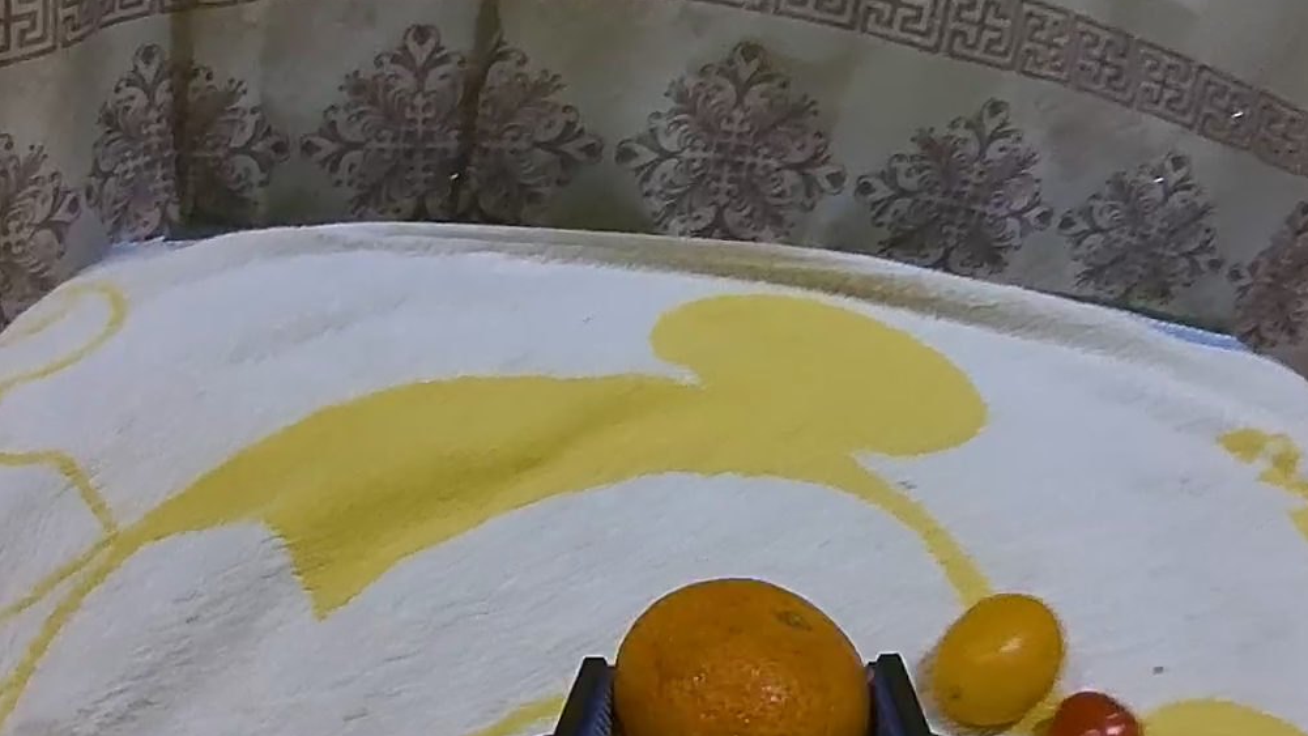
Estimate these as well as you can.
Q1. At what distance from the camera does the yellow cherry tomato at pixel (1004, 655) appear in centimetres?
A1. 20.9 cm

